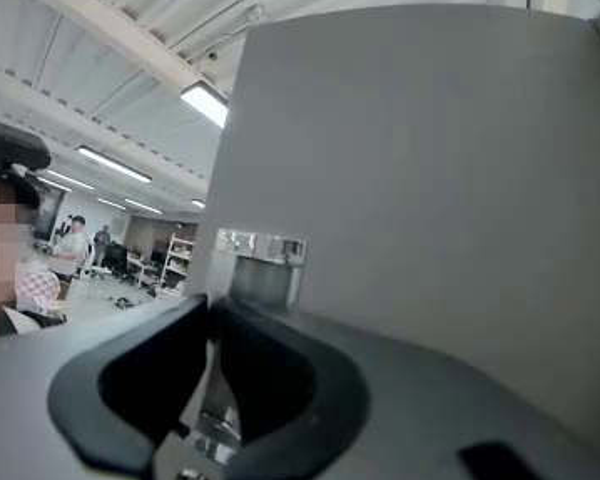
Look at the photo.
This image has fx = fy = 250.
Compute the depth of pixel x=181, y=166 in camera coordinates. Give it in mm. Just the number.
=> 3451
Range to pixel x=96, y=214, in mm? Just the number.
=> 4017
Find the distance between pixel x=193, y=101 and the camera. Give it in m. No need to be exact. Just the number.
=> 1.24
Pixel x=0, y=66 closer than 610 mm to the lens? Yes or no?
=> No.
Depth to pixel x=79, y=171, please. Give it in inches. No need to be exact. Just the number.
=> 121
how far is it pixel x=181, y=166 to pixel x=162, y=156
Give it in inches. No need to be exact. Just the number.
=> 14
